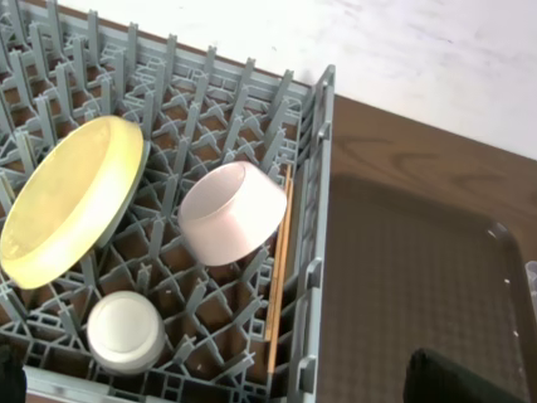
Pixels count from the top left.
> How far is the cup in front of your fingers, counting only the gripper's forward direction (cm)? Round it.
19 centimetres
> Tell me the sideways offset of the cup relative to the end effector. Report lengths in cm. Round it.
Left 7 centimetres
